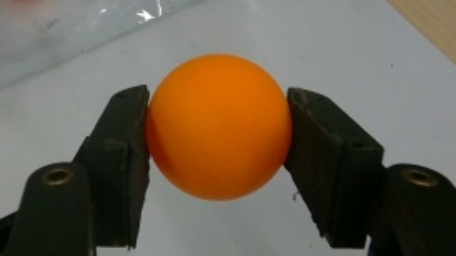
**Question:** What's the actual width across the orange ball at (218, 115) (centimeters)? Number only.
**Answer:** 3.6

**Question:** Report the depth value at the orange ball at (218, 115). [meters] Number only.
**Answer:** 0.085

